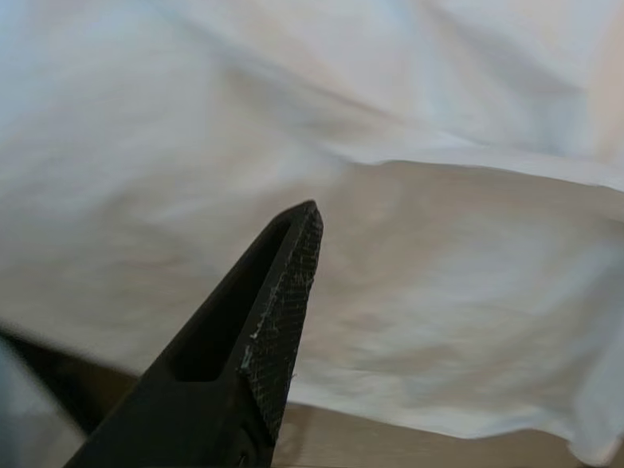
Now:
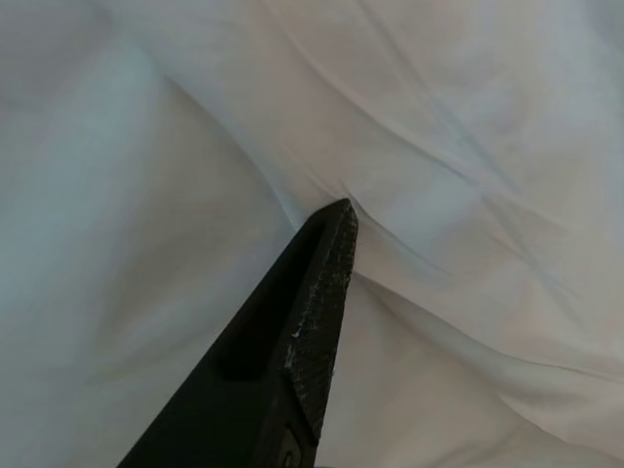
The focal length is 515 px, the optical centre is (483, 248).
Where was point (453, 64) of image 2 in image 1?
out of view
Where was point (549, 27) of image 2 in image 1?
out of view
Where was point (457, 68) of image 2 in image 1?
out of view
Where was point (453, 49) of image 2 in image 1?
out of view
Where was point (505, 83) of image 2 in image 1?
out of view
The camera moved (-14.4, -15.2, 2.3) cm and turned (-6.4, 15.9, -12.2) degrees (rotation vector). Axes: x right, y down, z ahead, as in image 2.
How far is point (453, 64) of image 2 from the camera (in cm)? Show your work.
Match in image 1: out of view, so can't triangulate
Depth by eye ~ 13.9 cm
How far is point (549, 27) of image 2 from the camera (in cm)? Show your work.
Match in image 1: out of view, so can't triangulate
Depth by eye ~ 14.6 cm
